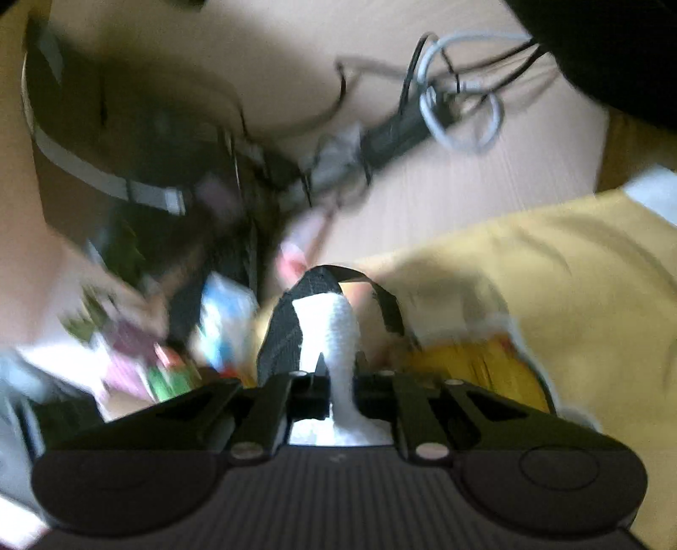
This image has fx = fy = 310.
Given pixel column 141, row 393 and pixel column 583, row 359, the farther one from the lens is pixel column 141, row 393.
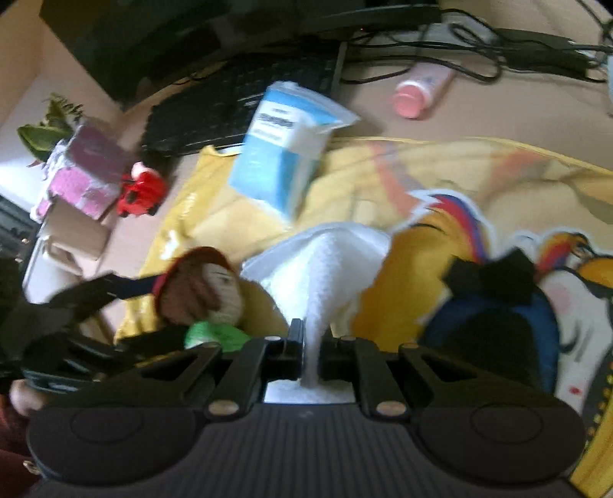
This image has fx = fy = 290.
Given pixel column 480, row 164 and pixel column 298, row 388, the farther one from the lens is pixel column 480, row 164.
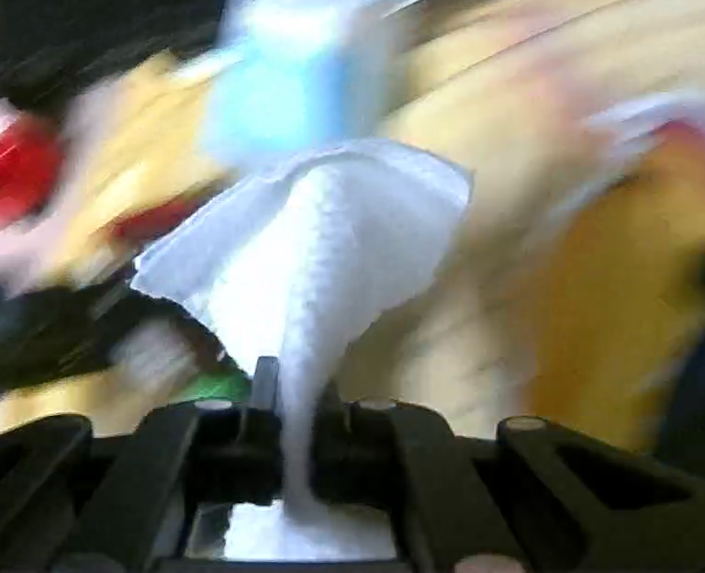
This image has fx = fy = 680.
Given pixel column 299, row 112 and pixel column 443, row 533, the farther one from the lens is pixel column 299, row 112.
